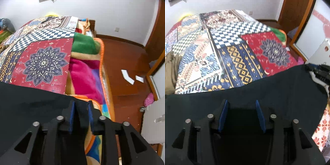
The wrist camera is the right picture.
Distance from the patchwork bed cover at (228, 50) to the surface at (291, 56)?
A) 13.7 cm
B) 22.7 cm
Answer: B)
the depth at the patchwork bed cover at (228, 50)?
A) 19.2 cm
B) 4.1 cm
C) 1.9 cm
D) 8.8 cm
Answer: A)
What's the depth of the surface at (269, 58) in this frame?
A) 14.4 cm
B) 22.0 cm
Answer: B)
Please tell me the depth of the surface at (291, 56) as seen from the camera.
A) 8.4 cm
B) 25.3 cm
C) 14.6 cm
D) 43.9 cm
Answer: B)
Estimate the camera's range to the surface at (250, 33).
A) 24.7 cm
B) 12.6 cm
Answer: A)
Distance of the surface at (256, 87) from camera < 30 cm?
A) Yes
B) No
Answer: A)
